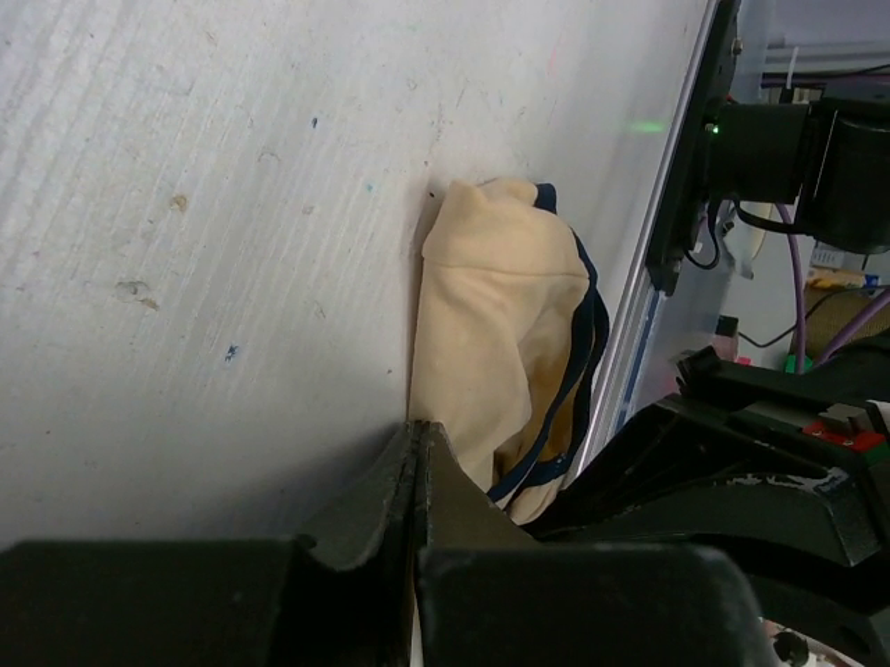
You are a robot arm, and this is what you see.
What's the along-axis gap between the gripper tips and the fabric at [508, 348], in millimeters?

20 millimeters

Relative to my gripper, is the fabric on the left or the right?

right

